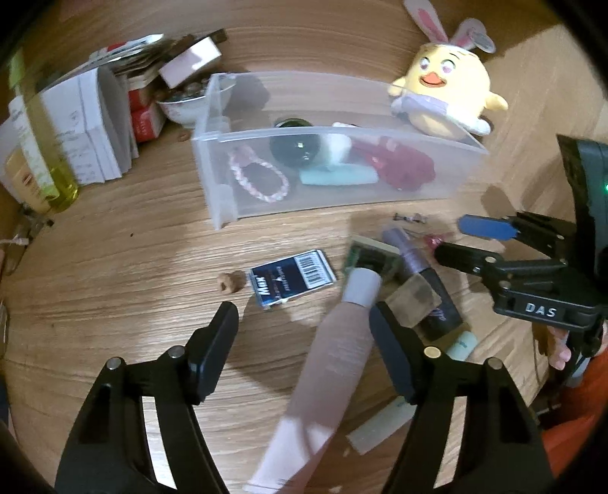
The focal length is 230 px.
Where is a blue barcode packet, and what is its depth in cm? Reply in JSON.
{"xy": [293, 277], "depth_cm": 14.3}
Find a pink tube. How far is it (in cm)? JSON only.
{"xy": [342, 353], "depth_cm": 11.2}
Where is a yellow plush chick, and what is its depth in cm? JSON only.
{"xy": [445, 99], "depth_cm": 24.1}
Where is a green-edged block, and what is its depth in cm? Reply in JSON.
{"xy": [372, 258], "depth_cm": 14.4}
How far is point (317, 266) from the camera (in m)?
0.150
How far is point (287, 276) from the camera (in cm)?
14.3
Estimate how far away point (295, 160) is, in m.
0.139
